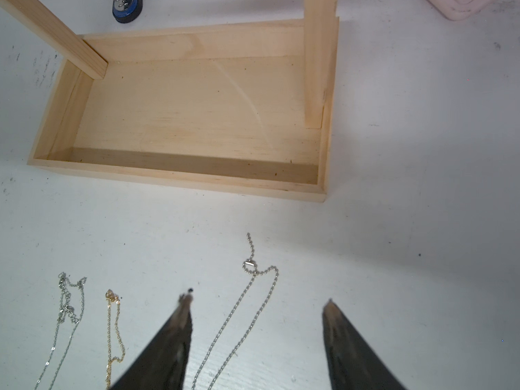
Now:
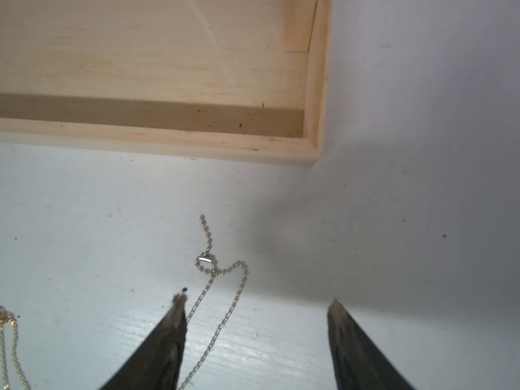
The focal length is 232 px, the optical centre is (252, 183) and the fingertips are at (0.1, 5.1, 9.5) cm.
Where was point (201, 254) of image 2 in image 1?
[247, 260]
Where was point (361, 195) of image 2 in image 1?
[358, 223]
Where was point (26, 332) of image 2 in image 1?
[125, 309]
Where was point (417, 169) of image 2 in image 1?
[398, 206]
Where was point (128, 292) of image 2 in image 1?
[195, 285]
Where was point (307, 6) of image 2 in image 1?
[319, 100]
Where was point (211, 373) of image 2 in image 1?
[250, 348]
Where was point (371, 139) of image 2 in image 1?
[365, 185]
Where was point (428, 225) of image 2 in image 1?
[408, 245]
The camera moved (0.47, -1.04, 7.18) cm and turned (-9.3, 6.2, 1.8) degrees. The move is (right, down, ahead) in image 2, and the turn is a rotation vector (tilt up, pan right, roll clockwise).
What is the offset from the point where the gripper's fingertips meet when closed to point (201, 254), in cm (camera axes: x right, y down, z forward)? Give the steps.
Same point in image 1: (247, 260)
Lens distortion: small, but non-square pixels can throw off triangulation
Depth by eye ≈ 14.3 cm
Right of the camera ≈ -3.1 cm
Down from the camera ≈ 4.1 cm
Offset = (right, down, depth) - fingertips = (-3.1, 4.1, 14.3) - (0.1, 5.1, 9.5) = (-3.2, -1.0, 4.8) cm
Between the fingers? no
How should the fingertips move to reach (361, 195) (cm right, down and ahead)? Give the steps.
Same point in image 1: (358, 223)
Lens distortion: small
Corrected for the turn = (358, 223) rotated by (9.3, -6.2, -1.8) degrees = (328, 181)
Disparity in x = 328 - 361 = -33 px
Pixels from centre = 328 - 252 = 76 px
Depth = (focal length × move right - pixels from centre × move ahead) / disparity = (232 × 0.47 - 76 × 7.18) / (-33) = (109.04 - 545.68) / (-33) = -436.64 / (-33) = 13.2 cm
Right of the camera = (x - centre x) × depth / focal length = (361 - 252) × 13.2 / 232 = 6.2 cm
Down from the camera = (y - centre y) × depth / focal length = (195 - 183) × 13.2 / 232 = 0.7 cm
Offset = (right, down, depth) - fingertips = (6.2, 0.7, 13.2) - (0.1, 5.1, 9.5) = (6.1, -4.4, 3.7) cm
Between the fingers? no
